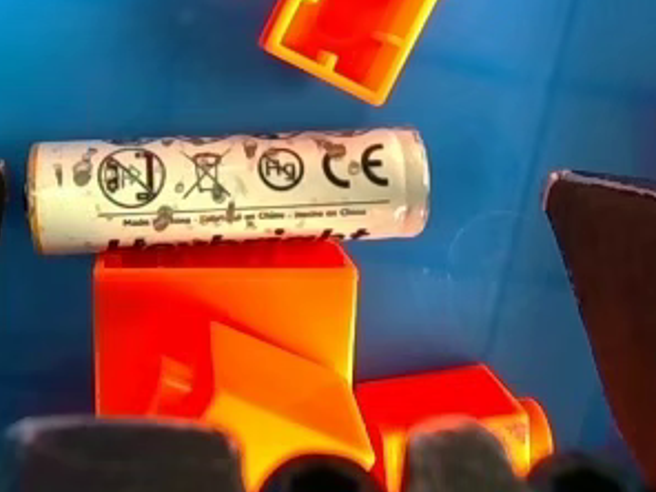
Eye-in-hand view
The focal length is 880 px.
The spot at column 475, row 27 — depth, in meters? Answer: Roughly 0.113 m.
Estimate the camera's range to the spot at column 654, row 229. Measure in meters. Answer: Roughly 0.088 m.
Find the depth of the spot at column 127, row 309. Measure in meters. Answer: Roughly 0.097 m.
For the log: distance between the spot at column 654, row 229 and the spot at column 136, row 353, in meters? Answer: Roughly 0.056 m.
